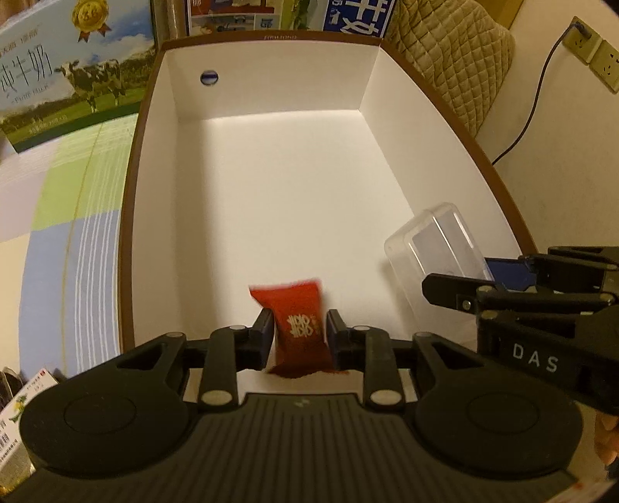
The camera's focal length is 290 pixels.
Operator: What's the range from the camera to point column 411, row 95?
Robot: about 25.0 centimetres
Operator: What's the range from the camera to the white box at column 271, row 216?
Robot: about 26.9 centimetres
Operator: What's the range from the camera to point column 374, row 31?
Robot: about 31.5 centimetres
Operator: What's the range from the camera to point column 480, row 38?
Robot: about 39.2 centimetres
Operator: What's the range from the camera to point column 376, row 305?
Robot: about 24.3 centimetres
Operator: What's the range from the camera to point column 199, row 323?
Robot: about 21.5 centimetres
